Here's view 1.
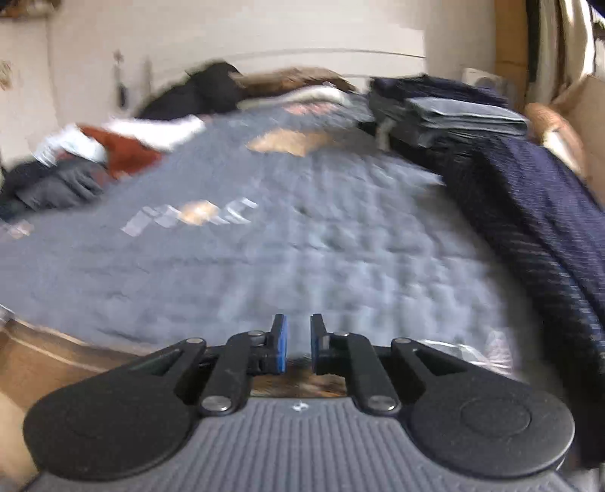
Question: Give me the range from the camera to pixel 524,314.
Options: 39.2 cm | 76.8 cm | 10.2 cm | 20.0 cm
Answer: 20.0 cm

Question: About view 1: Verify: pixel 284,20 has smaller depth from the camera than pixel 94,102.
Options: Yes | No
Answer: Yes

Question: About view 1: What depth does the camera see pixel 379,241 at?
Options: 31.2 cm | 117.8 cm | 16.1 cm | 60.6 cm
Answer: 31.2 cm

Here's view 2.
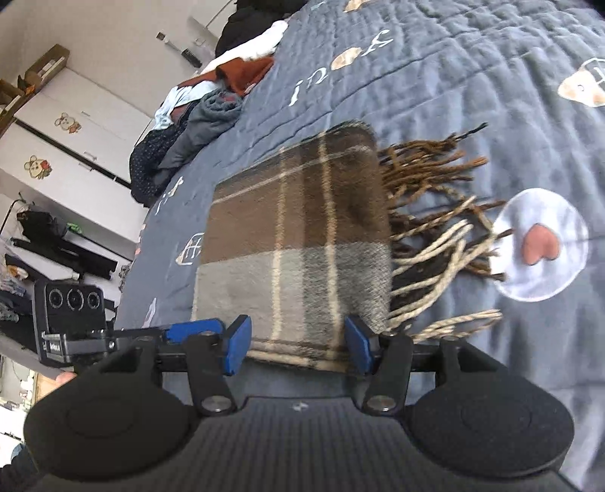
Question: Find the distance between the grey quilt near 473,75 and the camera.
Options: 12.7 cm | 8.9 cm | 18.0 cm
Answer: 18.0 cm

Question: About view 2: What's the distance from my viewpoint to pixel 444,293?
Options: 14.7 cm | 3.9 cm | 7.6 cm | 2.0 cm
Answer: 14.7 cm

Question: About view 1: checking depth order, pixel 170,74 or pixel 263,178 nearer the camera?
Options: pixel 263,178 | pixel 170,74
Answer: pixel 263,178

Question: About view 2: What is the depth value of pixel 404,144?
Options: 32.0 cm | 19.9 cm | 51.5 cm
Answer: 19.9 cm

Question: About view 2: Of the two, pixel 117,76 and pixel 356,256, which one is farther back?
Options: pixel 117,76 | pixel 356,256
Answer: pixel 117,76

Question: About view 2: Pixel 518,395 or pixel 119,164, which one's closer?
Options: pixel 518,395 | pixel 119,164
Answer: pixel 518,395

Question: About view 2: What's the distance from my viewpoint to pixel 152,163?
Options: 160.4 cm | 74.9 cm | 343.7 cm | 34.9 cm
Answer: 74.9 cm

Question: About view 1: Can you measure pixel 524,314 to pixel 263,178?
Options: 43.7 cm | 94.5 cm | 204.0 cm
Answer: 43.7 cm

